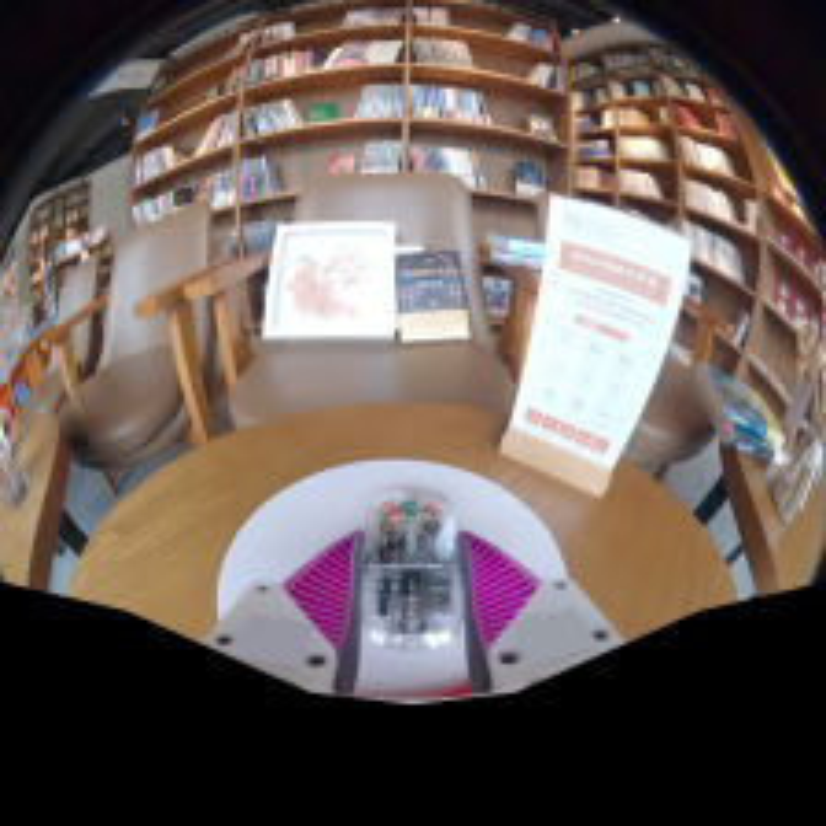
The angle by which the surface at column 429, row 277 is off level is 52°.
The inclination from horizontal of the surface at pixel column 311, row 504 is 1°.
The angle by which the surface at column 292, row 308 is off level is 56°.
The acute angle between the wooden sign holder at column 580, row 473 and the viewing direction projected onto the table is 57°.
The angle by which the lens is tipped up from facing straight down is 52°.
